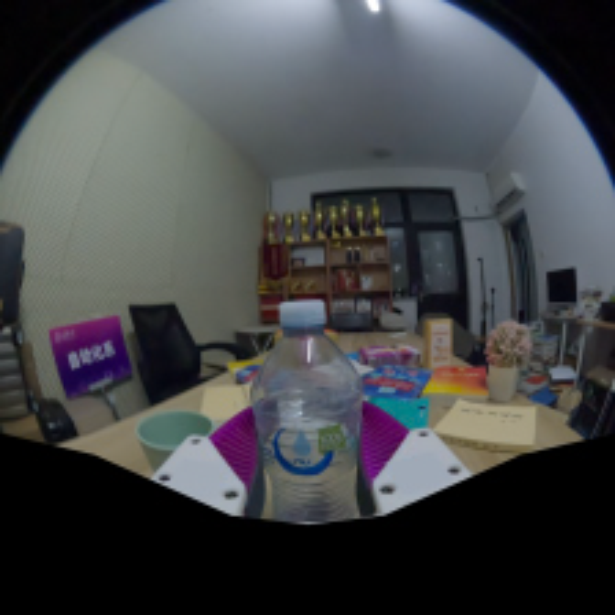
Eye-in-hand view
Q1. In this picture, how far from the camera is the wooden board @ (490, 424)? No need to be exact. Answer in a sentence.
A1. Looking through the camera, the wooden board @ (490, 424) is about 27cm away.

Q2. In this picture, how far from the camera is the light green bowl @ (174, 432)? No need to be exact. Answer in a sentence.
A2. Looking through the camera, the light green bowl @ (174, 432) is about 20cm away.

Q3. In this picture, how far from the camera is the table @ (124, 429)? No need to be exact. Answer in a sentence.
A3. Looking through the camera, the table @ (124, 429) is about 30cm away.

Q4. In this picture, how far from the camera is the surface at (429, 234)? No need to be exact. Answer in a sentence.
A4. Looking through the camera, the surface at (429, 234) is about 321cm away.

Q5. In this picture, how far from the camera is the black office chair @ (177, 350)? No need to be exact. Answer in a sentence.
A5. Looking through the camera, the black office chair @ (177, 350) is about 143cm away.

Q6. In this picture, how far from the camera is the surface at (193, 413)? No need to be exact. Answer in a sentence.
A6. Looking through the camera, the surface at (193, 413) is about 21cm away.

